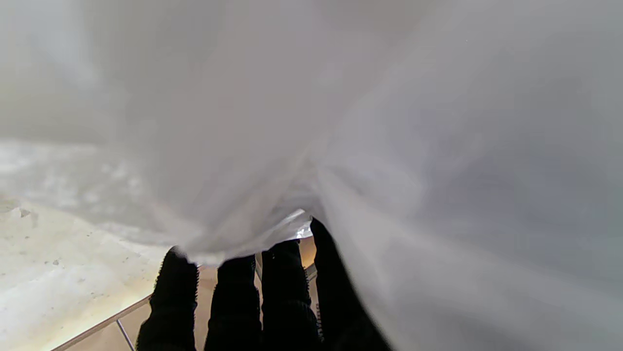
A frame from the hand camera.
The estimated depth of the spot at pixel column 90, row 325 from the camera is thirty-eight centimetres.
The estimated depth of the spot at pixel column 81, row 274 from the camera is thirty-eight centimetres.
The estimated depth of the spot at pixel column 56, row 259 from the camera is thirty-seven centimetres.
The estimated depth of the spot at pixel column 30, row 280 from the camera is thirty-five centimetres.
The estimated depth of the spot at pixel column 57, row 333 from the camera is thirty-six centimetres.
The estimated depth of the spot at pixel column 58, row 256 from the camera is thirty-seven centimetres.
